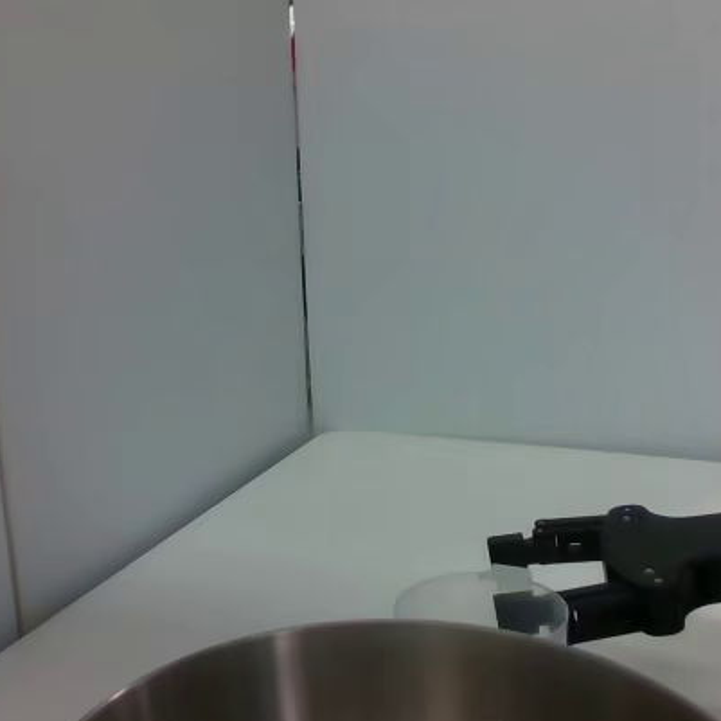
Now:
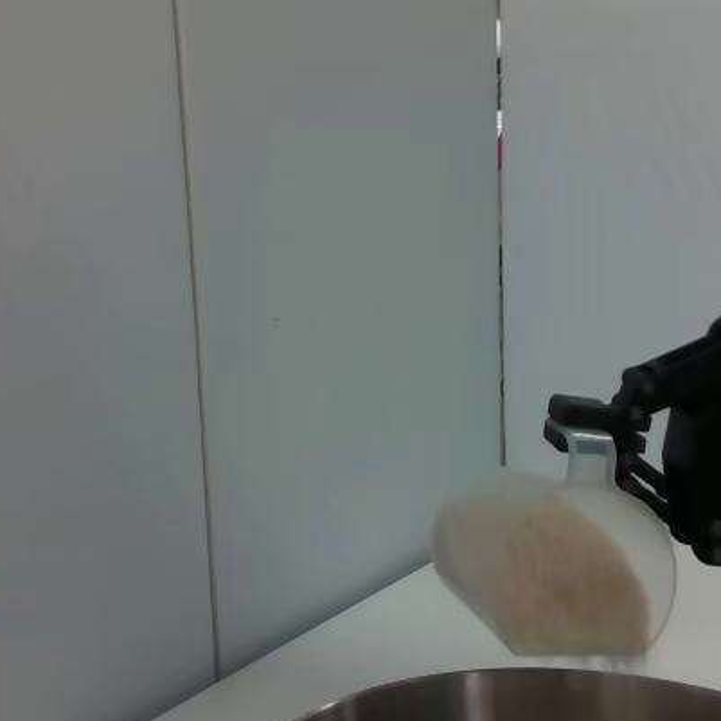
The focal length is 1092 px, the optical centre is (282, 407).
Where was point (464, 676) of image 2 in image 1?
[273, 638]
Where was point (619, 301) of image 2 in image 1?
[418, 211]
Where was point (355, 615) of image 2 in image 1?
[165, 552]
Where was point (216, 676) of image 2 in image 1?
[19, 632]
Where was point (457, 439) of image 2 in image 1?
[263, 359]
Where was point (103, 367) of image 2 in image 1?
out of view
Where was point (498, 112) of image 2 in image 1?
[291, 11]
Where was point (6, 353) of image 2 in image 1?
out of view
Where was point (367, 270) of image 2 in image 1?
[160, 187]
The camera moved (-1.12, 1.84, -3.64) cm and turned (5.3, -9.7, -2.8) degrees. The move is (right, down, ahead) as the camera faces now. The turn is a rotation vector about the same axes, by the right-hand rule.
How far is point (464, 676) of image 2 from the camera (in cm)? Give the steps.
Same point in image 1: (273, 638)
Lens distortion: small
Corrected for the turn = (273, 638) rotated by (-5.3, 9.7, 2.8) degrees = (447, 754)
Shift in y = 754 − 676 = 78 px
Pixels from centre = 754 − 407 = 347 px
Depth = (focal length × move down − pixels from centre × move ahead) ÷ shift = (1092 × 1.84 − 347 × (-3.64)) ÷ 78 = (2009.28 − (-1263.08)) ÷ 78 = 3272.36 ÷ 78 = 42.0 cm
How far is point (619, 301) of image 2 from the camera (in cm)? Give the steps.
Same point in image 1: (418, 211)
Lens distortion: small
Corrected for the turn = (418, 211) rotated by (-5.3, 9.7, 2.8) degrees = (616, 320)
Shift in y = 320 − 301 = 19 px
Pixels from centre = 320 − 407 = -87 px
Depth = (focal length × move down − pixels from centre × move ahead) ÷ shift = (1092 × 1.84 − (-87) × (-3.64)) ÷ 19 = (2009.28 − 316.68) ÷ 19 = 1692.6 ÷ 19 = 89.1 cm
